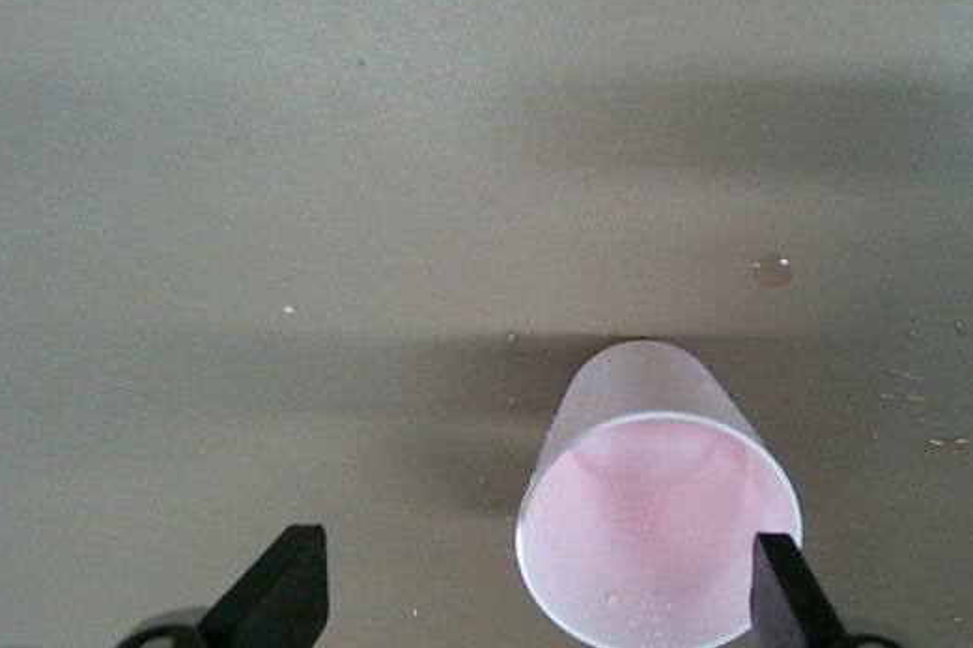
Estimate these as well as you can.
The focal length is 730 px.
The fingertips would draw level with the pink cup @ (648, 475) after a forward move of 11.1 cm.
